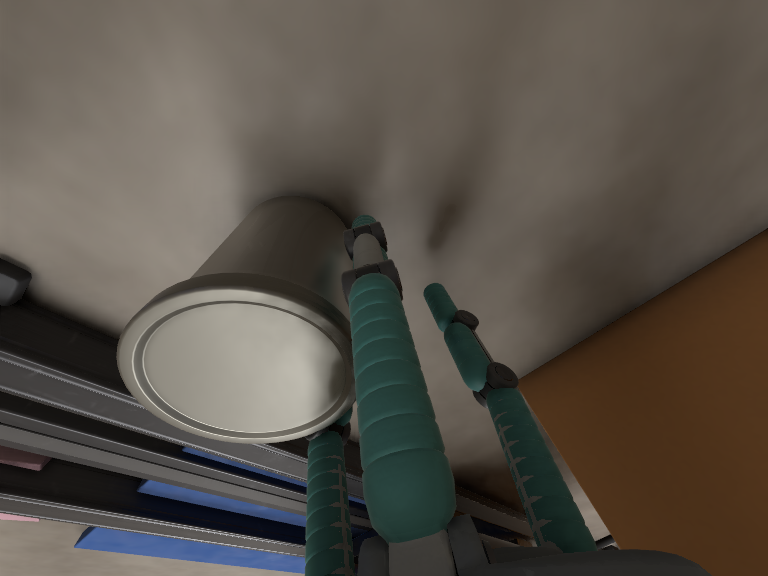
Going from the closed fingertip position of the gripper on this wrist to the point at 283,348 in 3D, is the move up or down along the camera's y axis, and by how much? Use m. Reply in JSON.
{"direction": "down", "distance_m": 0.020}

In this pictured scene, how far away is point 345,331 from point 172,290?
0.176 ft

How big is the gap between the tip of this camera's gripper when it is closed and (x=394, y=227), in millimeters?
54

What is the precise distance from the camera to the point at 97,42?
13.3cm

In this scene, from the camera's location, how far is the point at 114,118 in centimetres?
15.0

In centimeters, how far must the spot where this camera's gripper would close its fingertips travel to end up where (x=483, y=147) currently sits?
11.6

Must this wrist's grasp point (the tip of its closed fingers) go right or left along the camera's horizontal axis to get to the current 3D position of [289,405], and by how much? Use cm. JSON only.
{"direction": "left", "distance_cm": 3.9}

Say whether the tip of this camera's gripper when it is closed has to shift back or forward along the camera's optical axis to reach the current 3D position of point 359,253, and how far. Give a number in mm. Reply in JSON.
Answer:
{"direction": "back", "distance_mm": 72}

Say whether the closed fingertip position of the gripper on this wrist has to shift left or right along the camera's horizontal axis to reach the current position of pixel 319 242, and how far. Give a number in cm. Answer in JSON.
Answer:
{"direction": "left", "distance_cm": 3.2}

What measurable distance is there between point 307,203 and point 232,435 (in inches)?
5.16

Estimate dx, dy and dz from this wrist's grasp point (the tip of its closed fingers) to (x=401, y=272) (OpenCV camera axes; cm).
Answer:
(1.5, -1.5, 4.7)

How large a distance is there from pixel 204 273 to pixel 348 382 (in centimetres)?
6.8

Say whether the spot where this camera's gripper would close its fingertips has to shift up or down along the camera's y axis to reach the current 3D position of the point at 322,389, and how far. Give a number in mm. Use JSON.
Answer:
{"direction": "down", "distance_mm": 39}

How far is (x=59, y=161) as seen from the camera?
0.515 feet

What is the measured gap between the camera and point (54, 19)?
128 millimetres

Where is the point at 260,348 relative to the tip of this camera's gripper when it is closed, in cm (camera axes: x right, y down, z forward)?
(-4.3, 1.9, -8.0)

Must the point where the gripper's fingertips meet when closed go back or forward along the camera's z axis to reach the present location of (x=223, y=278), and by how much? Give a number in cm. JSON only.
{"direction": "back", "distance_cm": 9.3}

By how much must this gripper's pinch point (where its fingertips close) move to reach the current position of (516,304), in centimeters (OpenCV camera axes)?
(12.6, 1.4, 8.0)

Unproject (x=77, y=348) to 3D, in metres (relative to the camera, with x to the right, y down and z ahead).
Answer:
(-0.227, 0.045, 0.201)

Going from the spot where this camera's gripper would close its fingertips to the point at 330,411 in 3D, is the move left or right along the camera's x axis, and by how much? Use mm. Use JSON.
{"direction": "left", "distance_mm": 22}
